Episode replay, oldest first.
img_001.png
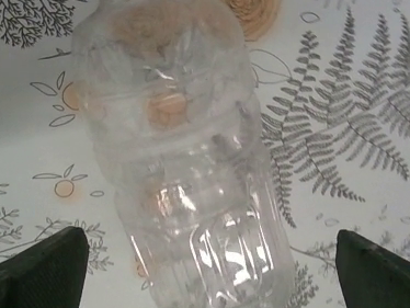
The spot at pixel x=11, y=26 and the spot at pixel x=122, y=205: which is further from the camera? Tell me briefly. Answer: The spot at pixel x=122, y=205, I'd say.
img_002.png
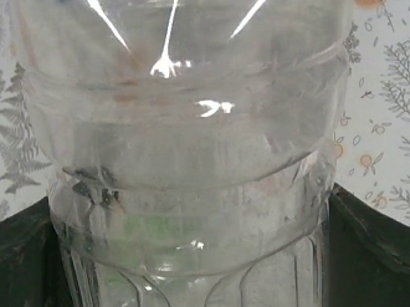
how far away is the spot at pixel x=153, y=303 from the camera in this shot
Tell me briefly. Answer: Depth: 83 mm.
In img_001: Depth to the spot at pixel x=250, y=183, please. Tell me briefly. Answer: 214 mm or so.
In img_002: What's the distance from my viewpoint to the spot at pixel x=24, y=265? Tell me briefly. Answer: Estimated at 88 mm.
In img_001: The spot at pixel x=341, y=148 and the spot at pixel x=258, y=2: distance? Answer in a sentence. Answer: That's roughly 86 mm.
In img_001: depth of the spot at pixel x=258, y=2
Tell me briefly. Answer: 191 mm, roughly.
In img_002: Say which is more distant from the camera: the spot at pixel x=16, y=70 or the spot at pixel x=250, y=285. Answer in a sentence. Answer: It's the spot at pixel x=16, y=70.
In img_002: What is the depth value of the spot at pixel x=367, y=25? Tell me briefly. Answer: Roughly 400 mm from the viewpoint.
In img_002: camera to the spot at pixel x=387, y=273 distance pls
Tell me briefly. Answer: Roughly 81 mm.
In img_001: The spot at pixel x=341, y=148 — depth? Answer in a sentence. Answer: I'd say 225 mm.
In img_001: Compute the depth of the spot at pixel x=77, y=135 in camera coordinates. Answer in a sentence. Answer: I'd say 186 mm.
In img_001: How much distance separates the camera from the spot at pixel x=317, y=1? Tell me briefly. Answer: Close to 198 mm.
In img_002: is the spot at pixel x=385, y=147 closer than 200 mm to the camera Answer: No
